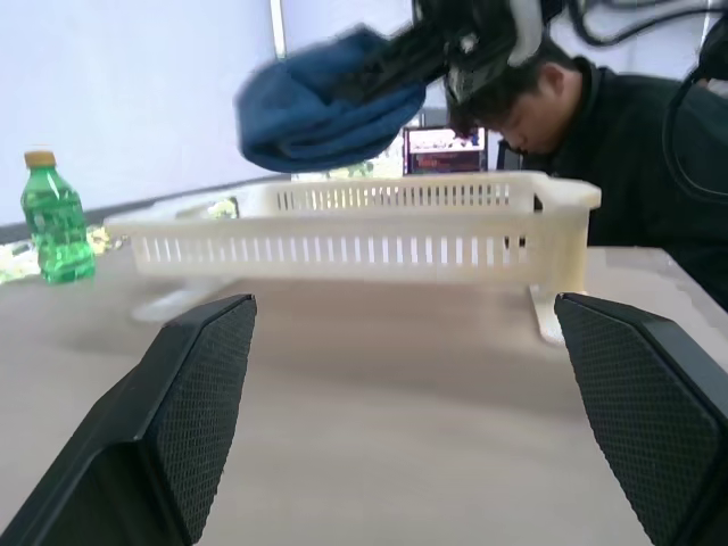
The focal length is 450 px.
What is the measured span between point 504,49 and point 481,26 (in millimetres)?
18

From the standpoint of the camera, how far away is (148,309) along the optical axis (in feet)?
1.321

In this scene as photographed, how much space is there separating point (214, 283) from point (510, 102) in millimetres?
625

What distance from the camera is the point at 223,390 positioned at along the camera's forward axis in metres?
0.080

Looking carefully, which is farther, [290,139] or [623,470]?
[290,139]

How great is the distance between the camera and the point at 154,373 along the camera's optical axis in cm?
6.6

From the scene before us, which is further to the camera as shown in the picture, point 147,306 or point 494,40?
point 147,306

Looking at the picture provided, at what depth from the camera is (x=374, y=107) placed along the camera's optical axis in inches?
9.92

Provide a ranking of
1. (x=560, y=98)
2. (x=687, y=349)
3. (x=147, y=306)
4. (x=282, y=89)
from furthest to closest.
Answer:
1. (x=560, y=98)
2. (x=147, y=306)
3. (x=282, y=89)
4. (x=687, y=349)

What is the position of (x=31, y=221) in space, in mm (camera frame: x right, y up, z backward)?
(-373, 59, -499)

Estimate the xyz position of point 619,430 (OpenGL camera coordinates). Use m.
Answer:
(0.045, -0.028, -0.078)

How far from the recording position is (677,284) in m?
0.390

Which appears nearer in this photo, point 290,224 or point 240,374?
point 240,374

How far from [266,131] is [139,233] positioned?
0.139 metres

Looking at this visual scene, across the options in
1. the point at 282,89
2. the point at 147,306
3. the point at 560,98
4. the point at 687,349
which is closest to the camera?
the point at 687,349

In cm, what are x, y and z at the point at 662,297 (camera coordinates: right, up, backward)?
(24.5, -1.9, -36.5)

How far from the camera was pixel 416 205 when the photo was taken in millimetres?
500

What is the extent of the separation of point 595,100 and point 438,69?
2.204 ft

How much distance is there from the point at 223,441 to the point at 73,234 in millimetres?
546

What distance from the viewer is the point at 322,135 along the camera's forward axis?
9.84 inches

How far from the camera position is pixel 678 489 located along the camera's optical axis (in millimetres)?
63

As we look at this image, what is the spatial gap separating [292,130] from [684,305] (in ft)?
1.061

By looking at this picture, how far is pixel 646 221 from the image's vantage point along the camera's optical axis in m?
0.707
